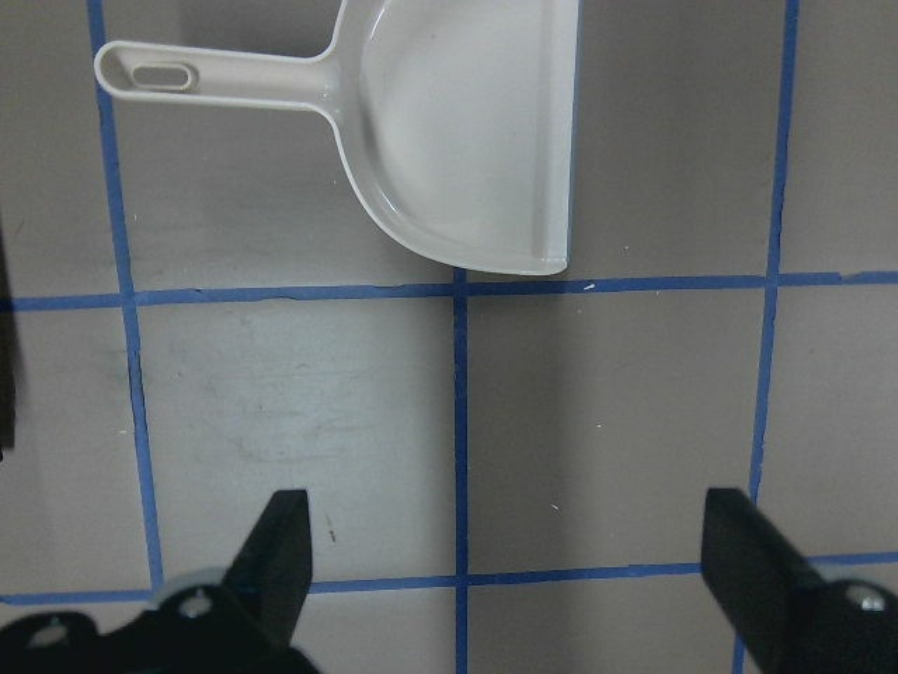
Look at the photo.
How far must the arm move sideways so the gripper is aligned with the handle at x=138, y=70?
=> 7.6in to the left
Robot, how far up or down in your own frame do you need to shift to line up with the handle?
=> 5.5in up
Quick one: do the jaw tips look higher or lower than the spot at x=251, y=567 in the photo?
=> Higher
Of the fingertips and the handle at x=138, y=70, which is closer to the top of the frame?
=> The handle at x=138, y=70
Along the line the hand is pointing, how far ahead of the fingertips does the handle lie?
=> Approx. 9.0in
